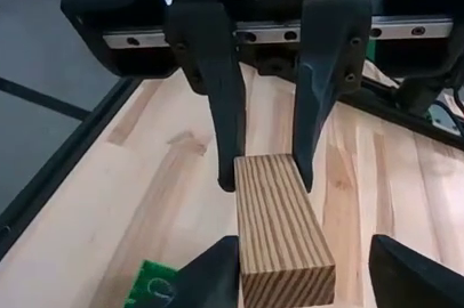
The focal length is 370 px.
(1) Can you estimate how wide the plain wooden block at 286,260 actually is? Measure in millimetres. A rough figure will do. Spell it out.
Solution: Twenty-three millimetres
